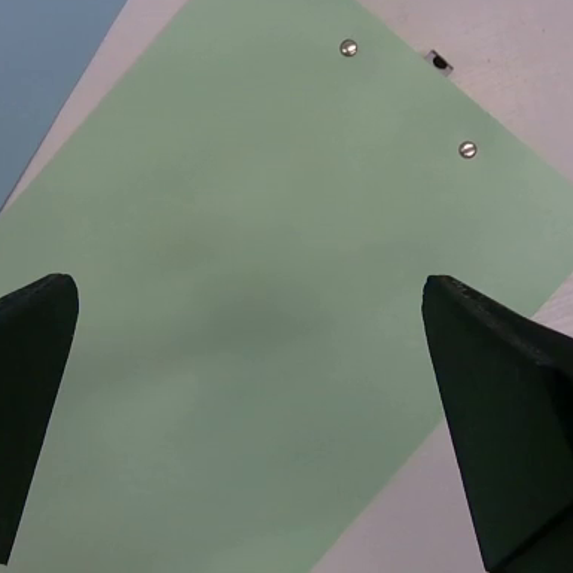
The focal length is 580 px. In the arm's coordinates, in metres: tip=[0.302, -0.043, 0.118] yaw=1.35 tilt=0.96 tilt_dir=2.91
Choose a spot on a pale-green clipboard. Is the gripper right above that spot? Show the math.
Pale-green clipboard: at (255, 207)
Going straight down, the gripper lands at: (255, 279)
Error right in the image ≈ 0.000 m
Error up in the image ≈ 0.034 m
Image right, in the arm's axes = (cos(yaw), sin(yaw)) = (cos(1.35), sin(1.35)) = (0.219, 0.976)
Image up, in the arm's axes = (-sin(yaw), cos(yaw)) = (-0.976, 0.219)
Move = error right · image right + error up · image up = 0.000 · (0.219, 0.976) + 0.034 · (-0.976, 0.219) = (-0.033, 0.007) m
Goal = tip + move = (0.302, -0.043) + (-0.033, 0.007) = (0.269, -0.036) m
Length of the move = √((-0.033)² + 0.007²) = 0.034 m
Lined up (within 0.02 m)? 0.034 ≥ 0.02, so no
